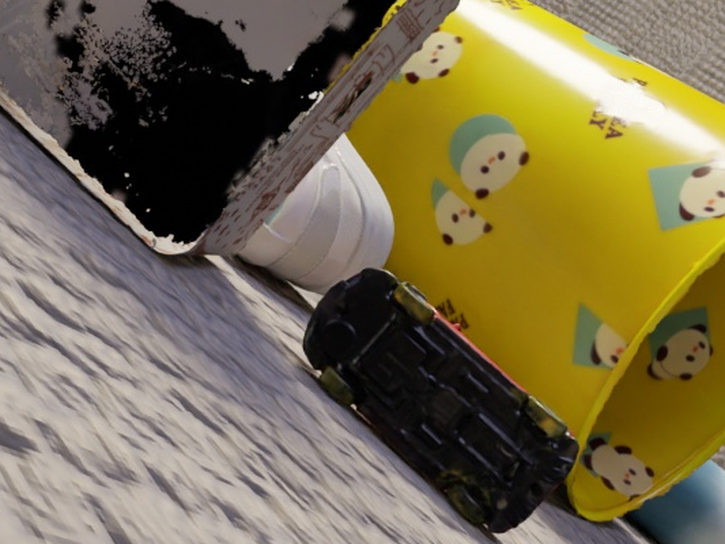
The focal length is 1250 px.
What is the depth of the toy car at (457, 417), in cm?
45.4
